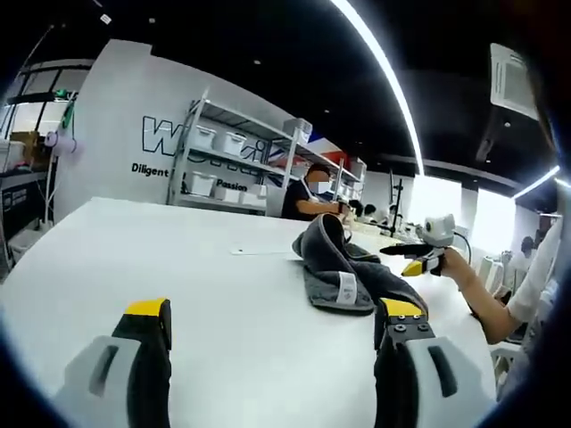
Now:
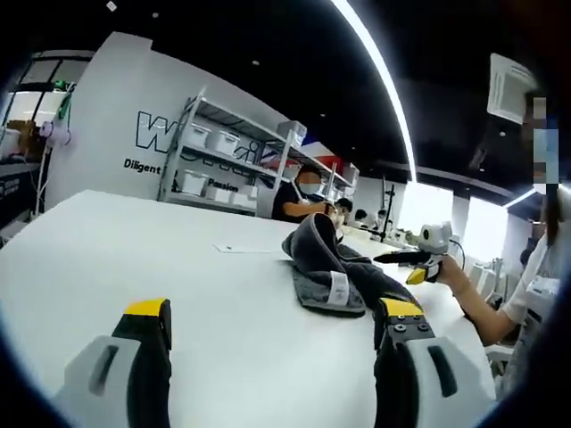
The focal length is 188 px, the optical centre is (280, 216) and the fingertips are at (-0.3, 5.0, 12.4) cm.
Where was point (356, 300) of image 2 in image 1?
[364, 298]
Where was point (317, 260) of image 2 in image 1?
[326, 261]
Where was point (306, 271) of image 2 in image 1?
[316, 271]
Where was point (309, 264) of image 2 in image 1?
[318, 264]
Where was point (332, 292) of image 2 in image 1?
[340, 291]
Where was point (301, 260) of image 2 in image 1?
[311, 261]
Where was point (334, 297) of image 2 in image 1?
[342, 296]
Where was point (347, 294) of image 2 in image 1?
[355, 293]
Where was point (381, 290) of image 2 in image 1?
[388, 288]
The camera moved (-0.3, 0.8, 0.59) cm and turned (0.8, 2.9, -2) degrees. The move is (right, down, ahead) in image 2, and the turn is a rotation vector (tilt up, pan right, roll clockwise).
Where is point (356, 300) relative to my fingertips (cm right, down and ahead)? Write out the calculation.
In image 1: (364, 298)
Lens distortion: too large to triangulate
Depth ≈ 25.0 cm
Right of the camera ≈ 11.7 cm
Down from the camera ≈ 12.9 cm
From the fingertips = (right, down, depth) − fingertips = (11.7, 12.9, 25.0) − (-0.3, 5.0, 12.4) = (12.0, 7.9, 12.6) cm
Between the fingers? no
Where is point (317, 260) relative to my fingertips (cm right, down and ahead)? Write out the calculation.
In image 1: (326, 261)
Lens distortion: small
Without the rotation = (326, 261) rotated by (-0.8, -2.9, 2) degrees = (315, 265)
Shift in y = 265 − 260 = 5 px, too small to triangulate
Depth ≈ 33.8 cm
Right of the camera ≈ 6.9 cm
Down from the camera ≈ 8.3 cm
From the fingertips = (right, down, depth) − fingertips = (6.9, 8.3, 33.8) − (-0.3, 5.0, 12.4) = (7.2, 3.3, 21.4) cm
Between the fingers? no
